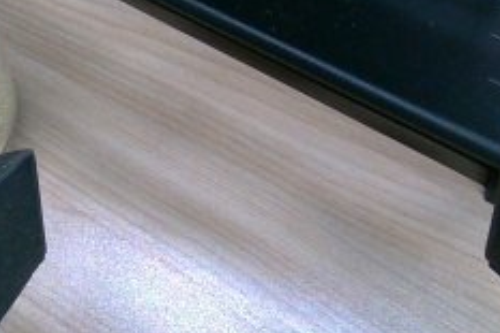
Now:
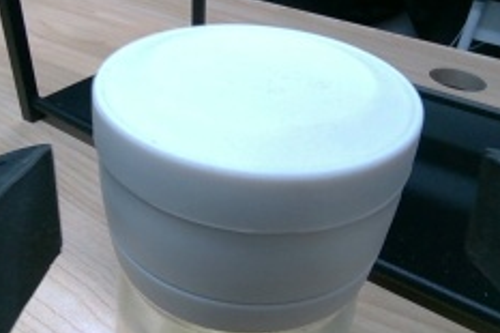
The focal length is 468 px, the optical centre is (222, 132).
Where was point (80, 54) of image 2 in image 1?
out of view
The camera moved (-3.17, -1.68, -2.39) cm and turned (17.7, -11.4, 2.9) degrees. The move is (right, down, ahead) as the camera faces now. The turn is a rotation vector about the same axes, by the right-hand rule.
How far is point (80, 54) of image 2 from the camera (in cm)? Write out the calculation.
Same point in image 1: out of view, so can't triangulate
Estimated depth ≈ 41.0 cm
